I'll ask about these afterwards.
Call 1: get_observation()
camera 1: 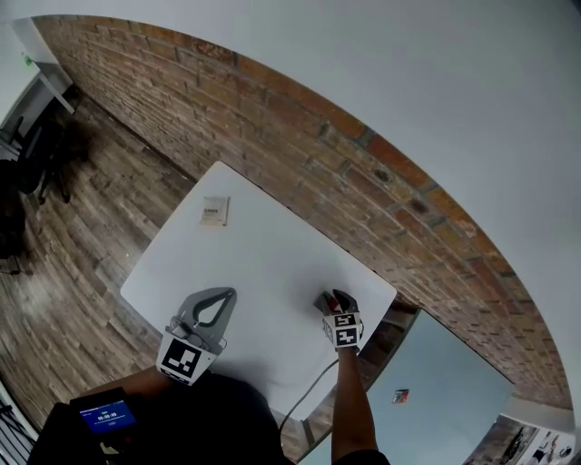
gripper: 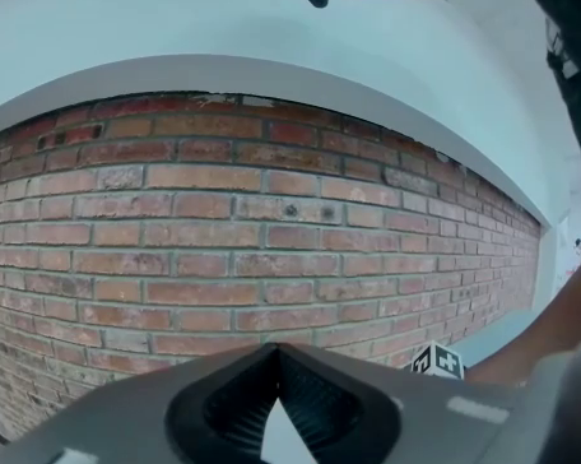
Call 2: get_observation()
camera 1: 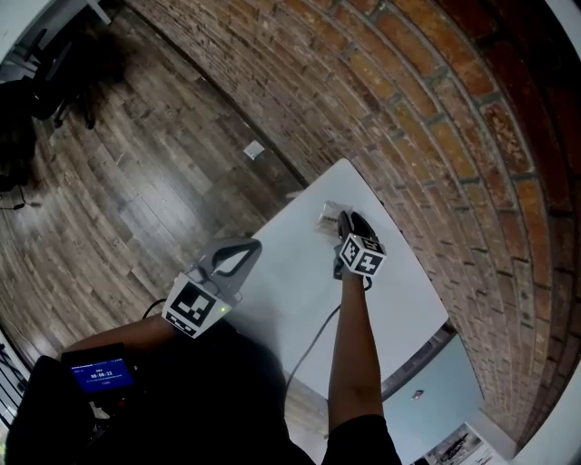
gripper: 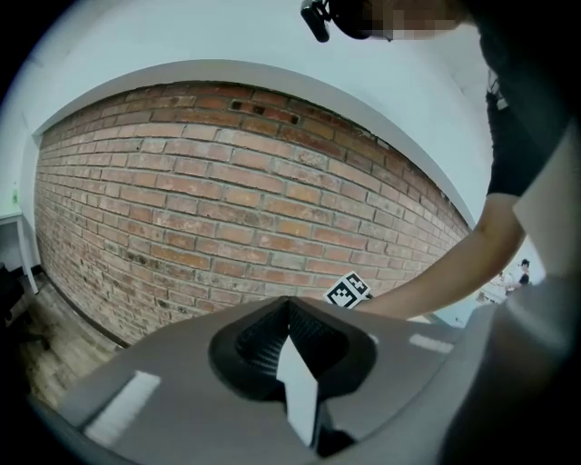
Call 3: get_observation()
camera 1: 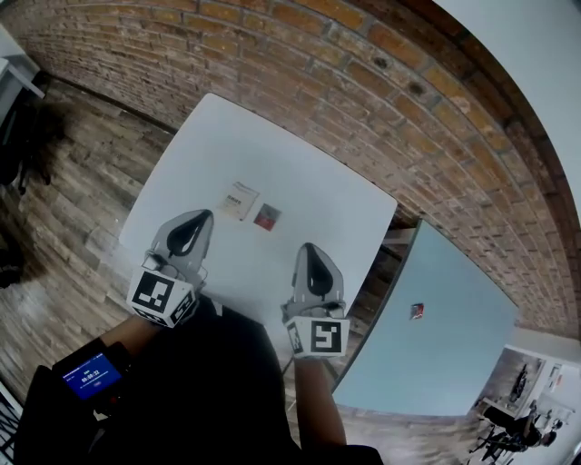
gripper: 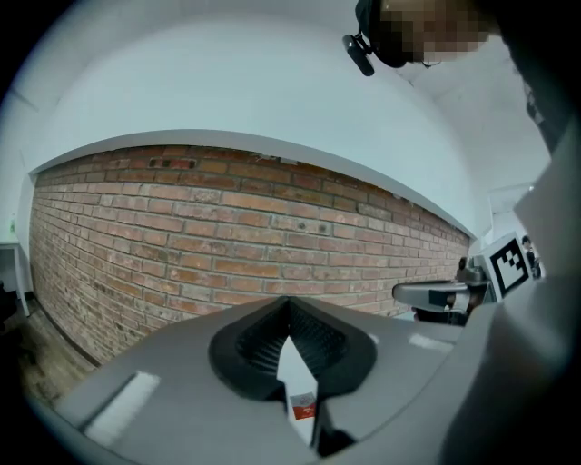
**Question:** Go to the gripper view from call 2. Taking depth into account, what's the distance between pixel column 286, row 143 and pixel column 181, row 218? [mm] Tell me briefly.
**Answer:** About 405 mm.

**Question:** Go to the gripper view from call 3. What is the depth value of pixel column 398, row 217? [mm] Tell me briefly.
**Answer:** Approximately 631 mm.

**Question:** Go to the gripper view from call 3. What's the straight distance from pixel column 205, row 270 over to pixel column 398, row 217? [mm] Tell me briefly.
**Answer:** Straight line: 938 mm.

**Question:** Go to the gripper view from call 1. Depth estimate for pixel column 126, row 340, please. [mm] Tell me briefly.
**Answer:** Depth: 291 mm.

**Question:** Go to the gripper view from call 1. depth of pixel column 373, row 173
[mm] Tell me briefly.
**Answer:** Around 467 mm.

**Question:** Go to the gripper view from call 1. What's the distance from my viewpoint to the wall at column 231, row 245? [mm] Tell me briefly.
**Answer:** I'd say 367 mm.

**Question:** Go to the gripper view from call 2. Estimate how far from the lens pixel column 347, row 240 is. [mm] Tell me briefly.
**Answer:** About 487 mm from the camera.

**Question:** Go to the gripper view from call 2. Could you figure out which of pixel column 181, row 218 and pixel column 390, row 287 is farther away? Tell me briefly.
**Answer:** I'd go with pixel column 390, row 287.

